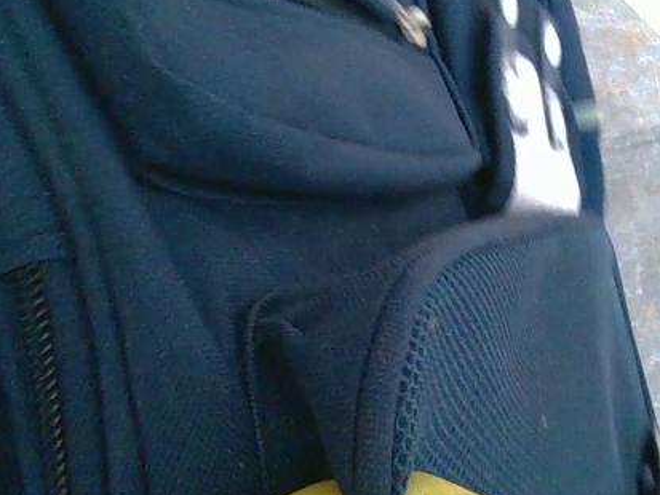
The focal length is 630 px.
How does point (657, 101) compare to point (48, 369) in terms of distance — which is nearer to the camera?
point (48, 369)

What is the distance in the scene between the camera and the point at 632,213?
46.2cm

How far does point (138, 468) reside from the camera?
0.294 feet

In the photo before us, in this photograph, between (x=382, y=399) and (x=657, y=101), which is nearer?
(x=382, y=399)

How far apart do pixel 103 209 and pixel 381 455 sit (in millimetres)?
55

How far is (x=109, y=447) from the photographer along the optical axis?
87 millimetres

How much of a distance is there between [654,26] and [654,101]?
3.03 inches

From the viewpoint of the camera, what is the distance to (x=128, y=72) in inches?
4.25

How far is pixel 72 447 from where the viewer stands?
0.087 metres

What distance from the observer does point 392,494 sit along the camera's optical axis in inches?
3.03

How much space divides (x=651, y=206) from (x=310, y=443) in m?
0.468

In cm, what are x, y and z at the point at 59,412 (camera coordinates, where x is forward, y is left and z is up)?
(8.8, 3.7, -2.3)

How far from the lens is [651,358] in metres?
0.449

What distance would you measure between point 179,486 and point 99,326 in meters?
0.026

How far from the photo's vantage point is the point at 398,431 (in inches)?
3.15

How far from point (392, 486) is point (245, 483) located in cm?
3.0

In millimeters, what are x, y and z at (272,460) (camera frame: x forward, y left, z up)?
(100, 9, -34)

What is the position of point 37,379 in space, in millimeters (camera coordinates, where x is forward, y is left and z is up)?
(88, 40, -18)

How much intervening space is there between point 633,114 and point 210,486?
1.625 feet

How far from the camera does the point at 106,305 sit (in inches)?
3.67
